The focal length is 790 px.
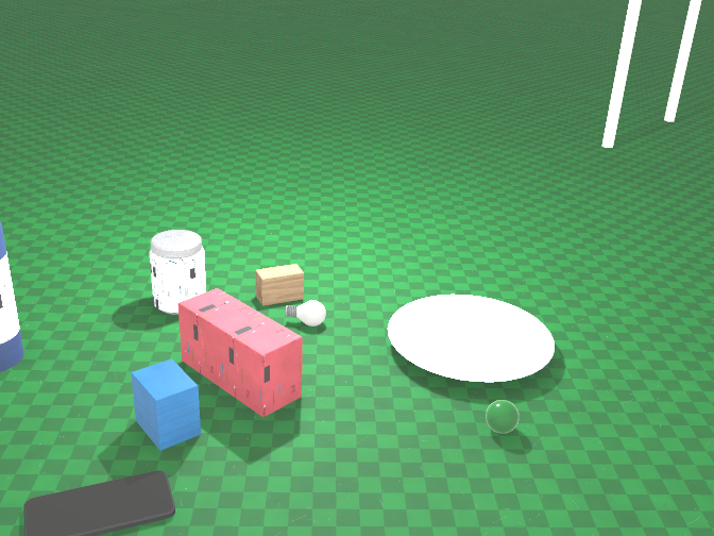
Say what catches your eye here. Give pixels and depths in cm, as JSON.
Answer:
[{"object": "block", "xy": [279, 284], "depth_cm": 119.0}, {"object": "jar", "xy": [176, 268], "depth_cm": 112.3}, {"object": "box", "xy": [241, 351], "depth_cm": 94.1}, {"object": "ball", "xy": [502, 416], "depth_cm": 92.2}]

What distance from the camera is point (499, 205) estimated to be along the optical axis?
160.7 cm

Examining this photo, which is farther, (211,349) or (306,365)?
(306,365)

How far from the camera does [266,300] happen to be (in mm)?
1193

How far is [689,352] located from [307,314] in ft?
1.813

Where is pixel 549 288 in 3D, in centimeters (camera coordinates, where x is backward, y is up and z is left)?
(-128.7, -3.4, -31.7)

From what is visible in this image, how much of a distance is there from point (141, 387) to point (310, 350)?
27.0 cm

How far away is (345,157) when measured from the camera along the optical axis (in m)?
1.834

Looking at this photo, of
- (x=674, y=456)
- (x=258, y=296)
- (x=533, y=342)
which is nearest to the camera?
(x=674, y=456)

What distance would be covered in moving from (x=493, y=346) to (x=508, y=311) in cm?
8.5

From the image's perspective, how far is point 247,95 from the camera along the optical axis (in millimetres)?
2299

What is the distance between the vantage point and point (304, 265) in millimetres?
1325

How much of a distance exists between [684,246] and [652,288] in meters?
0.216

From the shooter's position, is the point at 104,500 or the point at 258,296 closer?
the point at 104,500

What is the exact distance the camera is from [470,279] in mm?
1305

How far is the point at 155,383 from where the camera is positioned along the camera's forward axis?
0.889m

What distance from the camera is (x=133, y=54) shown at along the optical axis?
2.709 metres

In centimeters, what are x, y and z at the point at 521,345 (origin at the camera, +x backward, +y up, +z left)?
(-111.3, -10.9, -23.3)
